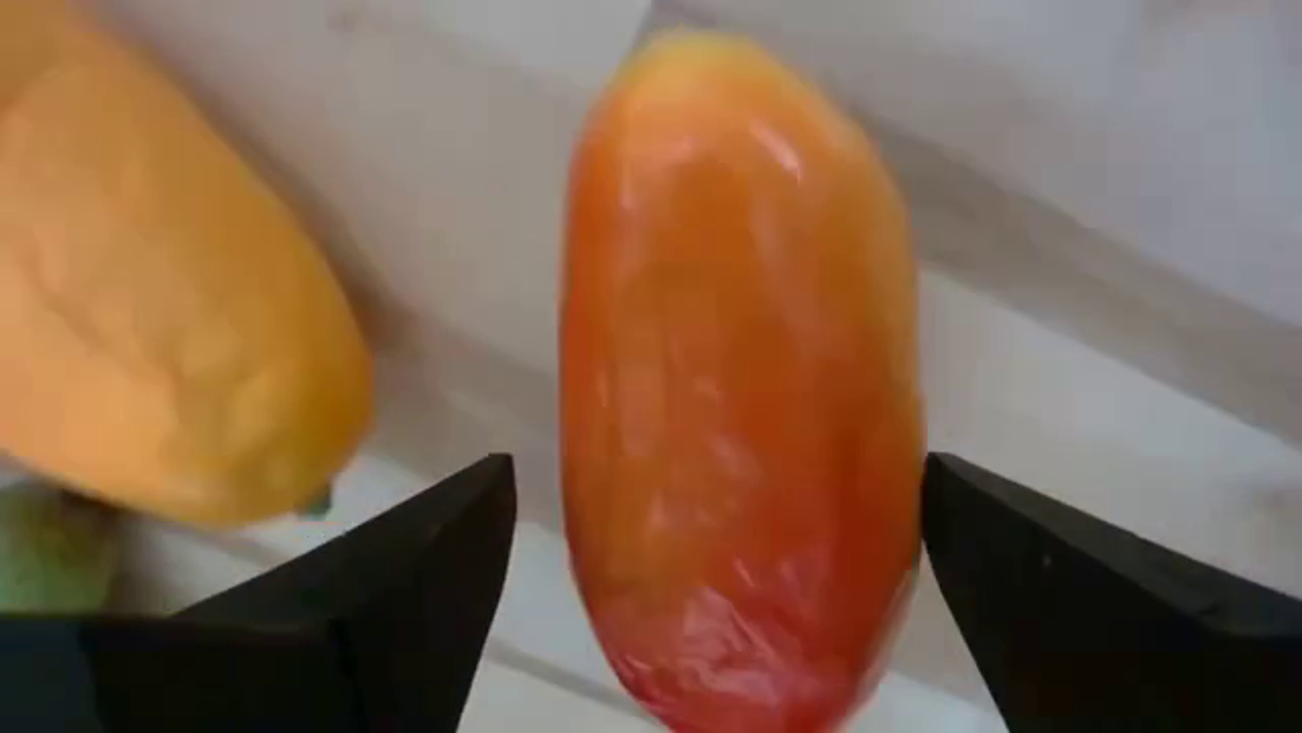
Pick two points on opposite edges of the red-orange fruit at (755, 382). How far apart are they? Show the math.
Physical size ≈ 5.4 cm
Opposite edges: (560, 382), (918, 382)
Size in pixels = 918 - 560 = 358 px
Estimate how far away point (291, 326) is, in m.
0.10
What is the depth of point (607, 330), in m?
0.09
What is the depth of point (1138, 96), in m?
0.12
